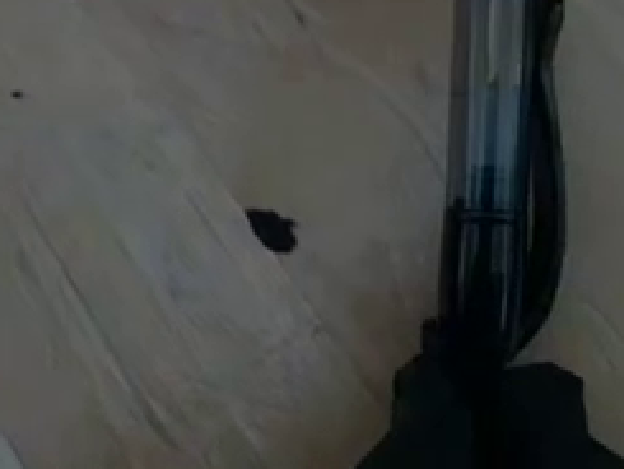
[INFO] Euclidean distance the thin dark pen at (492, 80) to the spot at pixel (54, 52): 5.7 centimetres
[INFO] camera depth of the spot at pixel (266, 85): 10.7 centimetres
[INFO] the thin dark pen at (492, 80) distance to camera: 9.4 centimetres
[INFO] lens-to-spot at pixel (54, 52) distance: 11.2 centimetres
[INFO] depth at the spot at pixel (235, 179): 10.7 centimetres
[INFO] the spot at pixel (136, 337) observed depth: 10.6 centimetres
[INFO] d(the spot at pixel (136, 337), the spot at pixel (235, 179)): 2.3 centimetres
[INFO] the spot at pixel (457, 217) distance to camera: 9.4 centimetres
